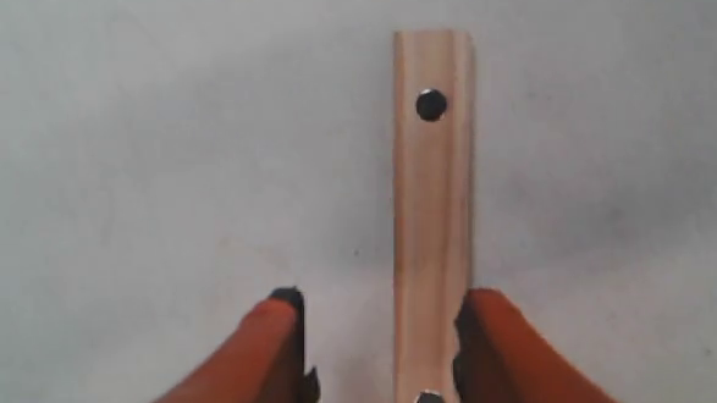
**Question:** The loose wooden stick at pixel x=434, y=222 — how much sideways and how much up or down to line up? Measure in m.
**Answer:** right by 0.012 / up by 0.008

